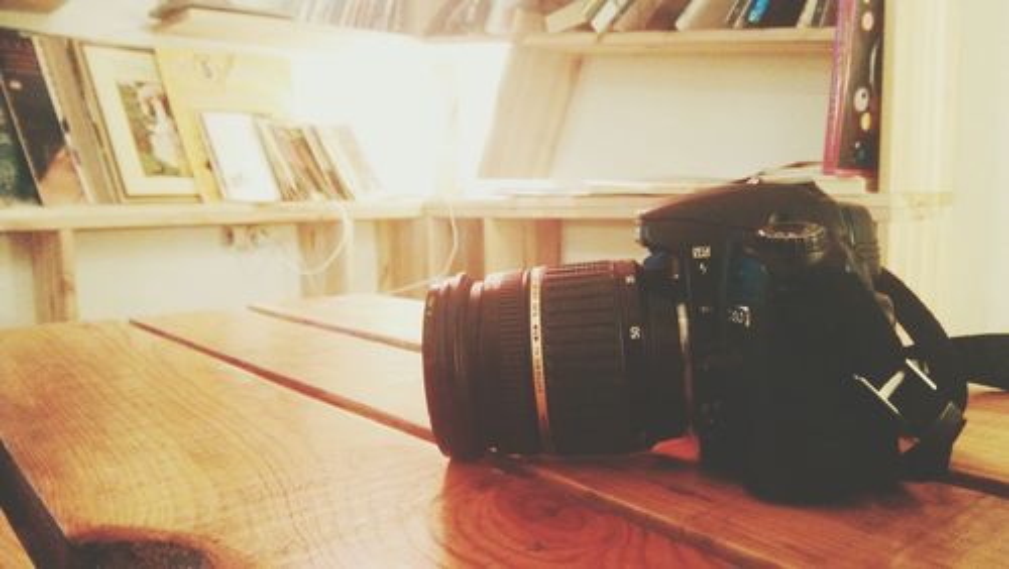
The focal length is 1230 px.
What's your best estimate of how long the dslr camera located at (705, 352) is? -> ~18.4cm
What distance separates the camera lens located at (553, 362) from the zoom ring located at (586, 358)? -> ~1.2cm
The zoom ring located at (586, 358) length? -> ~6.7cm
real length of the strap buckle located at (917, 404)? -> ~4.2cm
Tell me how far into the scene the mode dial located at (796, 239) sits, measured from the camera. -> ~40.3cm
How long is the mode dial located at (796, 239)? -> ~2.3cm
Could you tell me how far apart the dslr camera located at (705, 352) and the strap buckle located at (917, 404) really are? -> ~8.0cm
